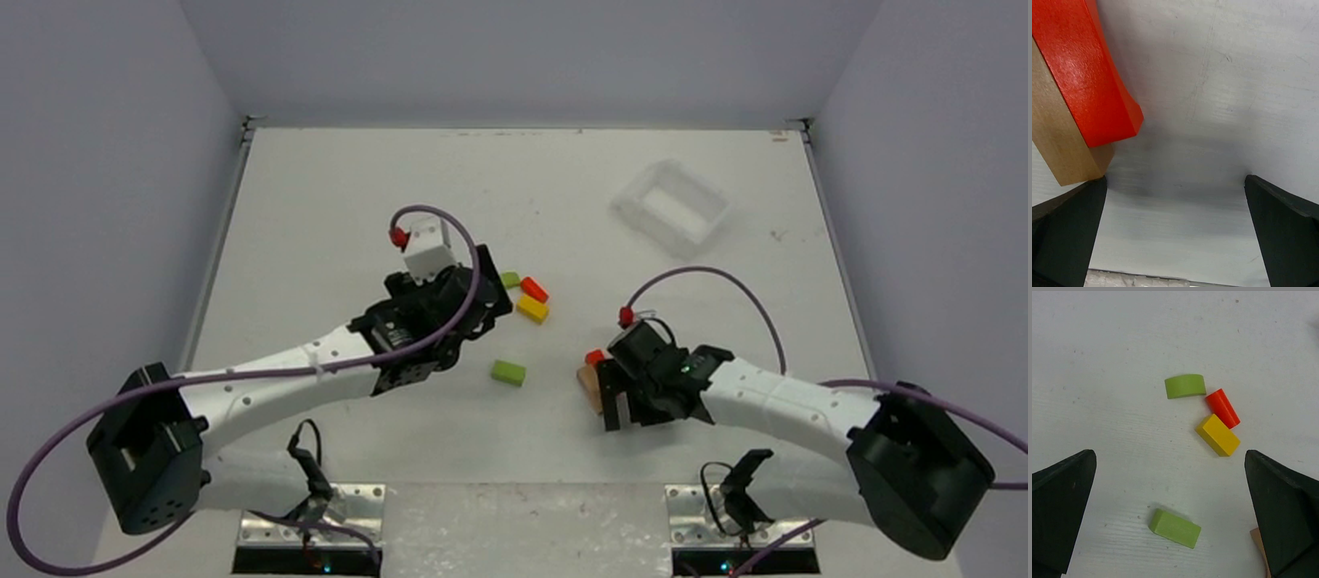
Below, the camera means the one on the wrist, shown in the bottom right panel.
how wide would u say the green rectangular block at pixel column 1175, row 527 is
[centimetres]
Close to 2.6cm.
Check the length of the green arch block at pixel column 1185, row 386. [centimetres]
5.0cm, roughly.
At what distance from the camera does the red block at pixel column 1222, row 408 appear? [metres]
The camera is 0.310m from the red block at pixel column 1222, row 408.
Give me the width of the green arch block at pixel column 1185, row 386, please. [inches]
It's about 1.1in across.
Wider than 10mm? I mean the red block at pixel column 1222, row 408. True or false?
true
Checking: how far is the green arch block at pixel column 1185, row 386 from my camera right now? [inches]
Around 12.0in.
